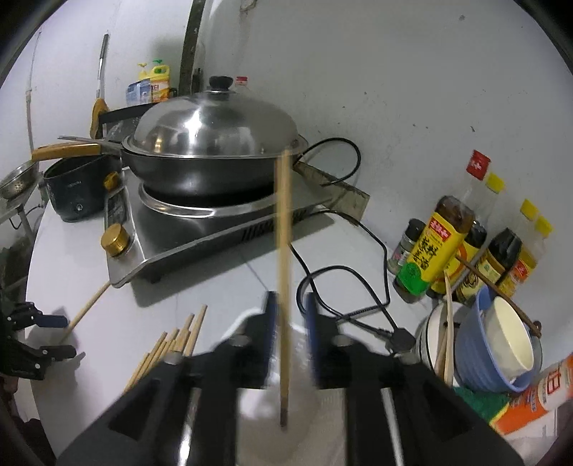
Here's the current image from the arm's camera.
- Which one is more in the foreground, point (259, 113) or point (251, 268)?
= point (259, 113)
- Estimate how far from the lens point (450, 317) is. Measure in centimeters. Number only.
= 22.9
- What is the Euclidean distance between point (422, 210) and point (245, 344), in centimeters? Number only.
= 42.3
- What's the spatial distance between point (259, 113) and point (251, 268), in centimeters? Number only.
= 23.4
- Give the 3D distance separating point (450, 317) and point (346, 108). Measure in centimeters. Number only.
= 44.6
